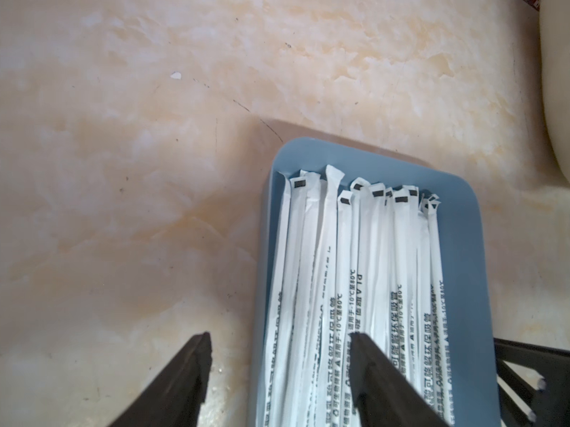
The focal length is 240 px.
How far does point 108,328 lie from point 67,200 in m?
0.070

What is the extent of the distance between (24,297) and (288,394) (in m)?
0.154

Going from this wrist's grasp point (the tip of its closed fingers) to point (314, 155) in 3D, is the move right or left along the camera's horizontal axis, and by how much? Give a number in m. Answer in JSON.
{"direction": "right", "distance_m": 0.024}

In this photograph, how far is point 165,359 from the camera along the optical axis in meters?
0.136

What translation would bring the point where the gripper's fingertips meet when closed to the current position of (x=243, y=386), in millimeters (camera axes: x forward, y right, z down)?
(54, -23, 52)

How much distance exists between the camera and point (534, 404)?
0.170m

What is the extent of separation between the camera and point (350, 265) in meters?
0.183

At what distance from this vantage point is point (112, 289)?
131 mm

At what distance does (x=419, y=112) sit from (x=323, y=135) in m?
0.124

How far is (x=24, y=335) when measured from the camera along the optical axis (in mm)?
114

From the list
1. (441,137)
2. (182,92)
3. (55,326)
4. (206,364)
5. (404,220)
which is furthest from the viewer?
(441,137)

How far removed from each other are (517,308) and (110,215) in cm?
38.8

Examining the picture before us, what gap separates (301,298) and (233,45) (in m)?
0.184

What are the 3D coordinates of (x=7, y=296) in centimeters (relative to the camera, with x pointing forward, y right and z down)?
(11.4, -13.7, 3.8)

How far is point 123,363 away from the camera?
12.8 cm

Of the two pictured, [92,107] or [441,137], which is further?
[441,137]

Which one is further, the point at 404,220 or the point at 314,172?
the point at 404,220

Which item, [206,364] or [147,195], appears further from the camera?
[147,195]

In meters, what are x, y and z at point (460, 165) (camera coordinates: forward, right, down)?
(0.267, 0.190, -0.049)

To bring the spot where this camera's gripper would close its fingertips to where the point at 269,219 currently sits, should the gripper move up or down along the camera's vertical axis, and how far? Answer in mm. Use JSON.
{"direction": "up", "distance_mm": 45}

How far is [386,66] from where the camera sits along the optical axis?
24.5cm

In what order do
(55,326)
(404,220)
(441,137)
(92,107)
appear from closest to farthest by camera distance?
(55,326)
(92,107)
(404,220)
(441,137)

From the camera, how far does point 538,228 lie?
1.007ft

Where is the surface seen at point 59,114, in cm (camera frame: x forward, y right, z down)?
(13.3, -13.0, -5.4)

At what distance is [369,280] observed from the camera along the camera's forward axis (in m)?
0.187

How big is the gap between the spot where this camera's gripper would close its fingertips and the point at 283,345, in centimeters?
7.0

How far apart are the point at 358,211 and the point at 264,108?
105 millimetres
